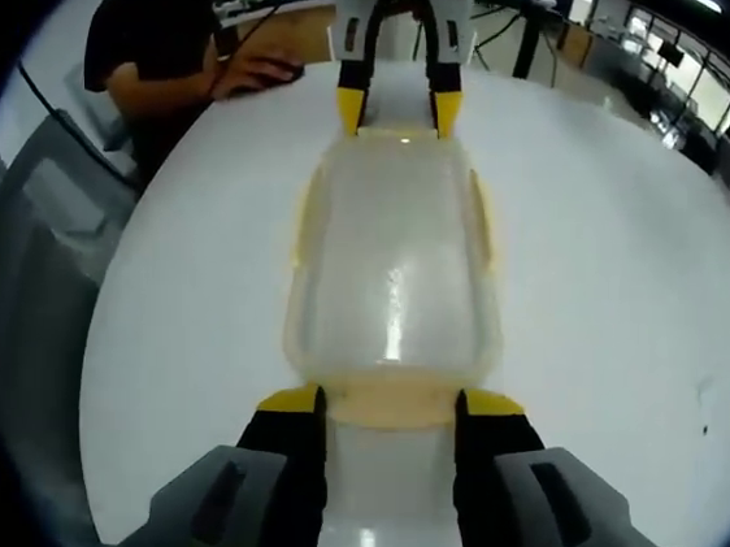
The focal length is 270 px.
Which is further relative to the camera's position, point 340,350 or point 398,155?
point 398,155

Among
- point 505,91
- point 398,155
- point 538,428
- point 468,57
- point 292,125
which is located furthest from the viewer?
point 505,91

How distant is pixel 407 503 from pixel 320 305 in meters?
0.115

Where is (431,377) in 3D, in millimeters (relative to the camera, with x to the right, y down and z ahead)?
(30, 48, 118)

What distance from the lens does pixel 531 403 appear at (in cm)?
11.8

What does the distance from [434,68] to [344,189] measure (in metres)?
0.107

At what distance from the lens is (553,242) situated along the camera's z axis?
160 mm

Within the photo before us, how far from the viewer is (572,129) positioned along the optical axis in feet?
0.751

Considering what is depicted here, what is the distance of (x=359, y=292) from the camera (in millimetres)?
144

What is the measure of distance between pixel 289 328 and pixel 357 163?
125 mm

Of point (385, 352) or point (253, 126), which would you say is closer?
point (385, 352)

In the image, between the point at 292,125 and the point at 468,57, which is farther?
the point at 292,125

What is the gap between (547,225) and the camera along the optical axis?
0.547 feet

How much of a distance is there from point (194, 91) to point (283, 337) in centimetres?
41.2

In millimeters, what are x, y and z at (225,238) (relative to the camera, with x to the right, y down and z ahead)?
(-100, -24, 178)

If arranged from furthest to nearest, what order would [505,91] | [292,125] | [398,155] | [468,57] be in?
[505,91]
[292,125]
[398,155]
[468,57]

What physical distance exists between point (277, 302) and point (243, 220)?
0.072 metres

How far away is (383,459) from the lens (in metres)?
0.113

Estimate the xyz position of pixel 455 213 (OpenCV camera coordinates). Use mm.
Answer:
(57, -38, 164)

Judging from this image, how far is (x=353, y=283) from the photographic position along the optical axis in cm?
14.7

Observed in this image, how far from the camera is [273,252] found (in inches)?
6.65

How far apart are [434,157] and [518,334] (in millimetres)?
139

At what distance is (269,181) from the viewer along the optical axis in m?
0.200
